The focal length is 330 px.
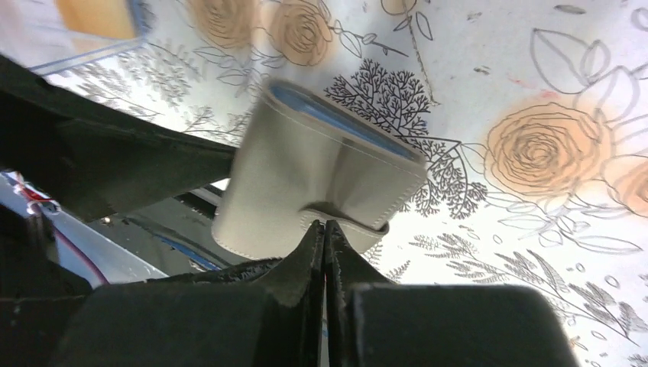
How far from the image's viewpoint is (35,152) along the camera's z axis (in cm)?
11.2

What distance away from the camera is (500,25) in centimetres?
10.8

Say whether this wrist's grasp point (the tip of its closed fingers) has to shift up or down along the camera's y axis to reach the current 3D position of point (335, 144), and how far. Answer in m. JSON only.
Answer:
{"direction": "up", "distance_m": 0.035}

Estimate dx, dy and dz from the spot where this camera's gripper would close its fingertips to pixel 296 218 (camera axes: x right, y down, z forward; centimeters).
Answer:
(-1.4, -0.3, 1.3)

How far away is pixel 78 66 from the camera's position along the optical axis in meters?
0.213

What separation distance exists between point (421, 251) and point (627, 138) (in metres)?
0.098

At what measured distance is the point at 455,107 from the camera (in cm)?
12.8

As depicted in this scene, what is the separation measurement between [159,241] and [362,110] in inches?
9.35

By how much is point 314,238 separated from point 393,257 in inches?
3.24

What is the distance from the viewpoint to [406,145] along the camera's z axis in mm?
142

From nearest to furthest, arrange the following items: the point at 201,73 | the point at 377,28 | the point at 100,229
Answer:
the point at 377,28 < the point at 201,73 < the point at 100,229

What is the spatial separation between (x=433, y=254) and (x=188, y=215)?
0.603ft

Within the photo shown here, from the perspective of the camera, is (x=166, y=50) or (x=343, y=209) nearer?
(x=343, y=209)

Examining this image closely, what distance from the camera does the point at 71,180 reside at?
0.127 m

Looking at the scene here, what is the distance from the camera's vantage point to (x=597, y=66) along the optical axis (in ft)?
0.338

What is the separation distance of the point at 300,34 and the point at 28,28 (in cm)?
20.1

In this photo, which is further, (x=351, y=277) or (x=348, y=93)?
(x=348, y=93)

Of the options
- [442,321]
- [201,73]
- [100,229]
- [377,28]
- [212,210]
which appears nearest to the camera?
[442,321]

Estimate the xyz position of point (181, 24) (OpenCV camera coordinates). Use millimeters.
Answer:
(-71, -80, 160)

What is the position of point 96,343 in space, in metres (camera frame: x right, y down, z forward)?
(-0.021, 0.015, 0.030)

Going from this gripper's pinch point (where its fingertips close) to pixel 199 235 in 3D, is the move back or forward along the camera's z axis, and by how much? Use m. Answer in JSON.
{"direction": "forward", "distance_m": 0.117}

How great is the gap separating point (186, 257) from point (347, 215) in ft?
0.636

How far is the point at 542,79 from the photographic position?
0.111m

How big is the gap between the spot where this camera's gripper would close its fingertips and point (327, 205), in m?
0.010

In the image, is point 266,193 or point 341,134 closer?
point 341,134

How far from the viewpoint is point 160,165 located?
0.142 metres

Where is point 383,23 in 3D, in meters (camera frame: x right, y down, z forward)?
(0.021, -0.061, 0.122)
